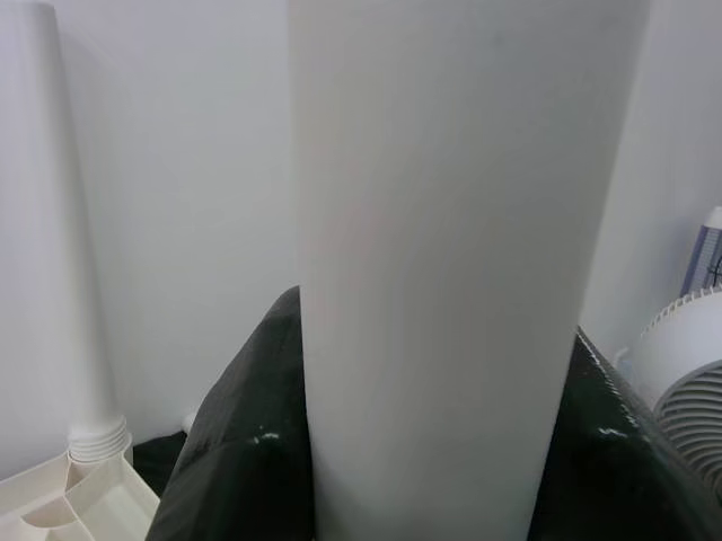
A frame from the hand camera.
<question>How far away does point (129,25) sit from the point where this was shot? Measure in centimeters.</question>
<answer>37.4 centimeters</answer>
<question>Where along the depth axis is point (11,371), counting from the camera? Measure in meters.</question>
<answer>0.381 meters</answer>
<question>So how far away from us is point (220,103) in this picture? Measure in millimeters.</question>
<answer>442 millimeters</answer>
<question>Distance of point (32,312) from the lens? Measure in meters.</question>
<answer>0.375 meters</answer>
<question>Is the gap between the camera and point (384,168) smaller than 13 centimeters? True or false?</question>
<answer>true</answer>
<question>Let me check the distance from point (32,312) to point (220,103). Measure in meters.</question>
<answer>0.248 meters</answer>
